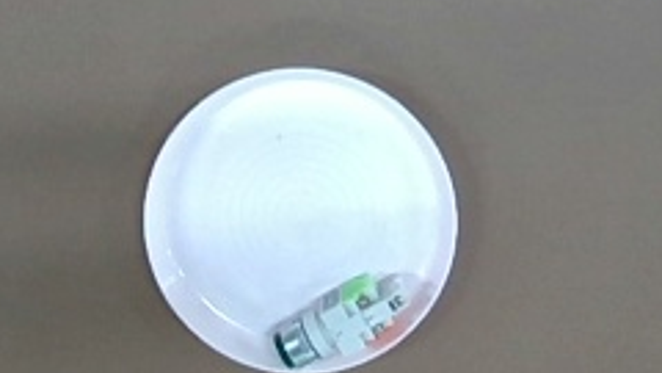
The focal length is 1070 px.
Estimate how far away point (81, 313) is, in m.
0.658
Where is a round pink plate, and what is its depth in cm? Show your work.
Position in the image: (263, 158)
Opposite edges: (142, 222), (459, 222)
Span in the image = 459 − 142 = 317 px
Real span ≈ 18.9 cm
Distance = focal length × real span / span in the image = 1070 × 18.9 / 317 = 63.8 cm
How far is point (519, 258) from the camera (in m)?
0.649
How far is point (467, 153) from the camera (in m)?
0.641
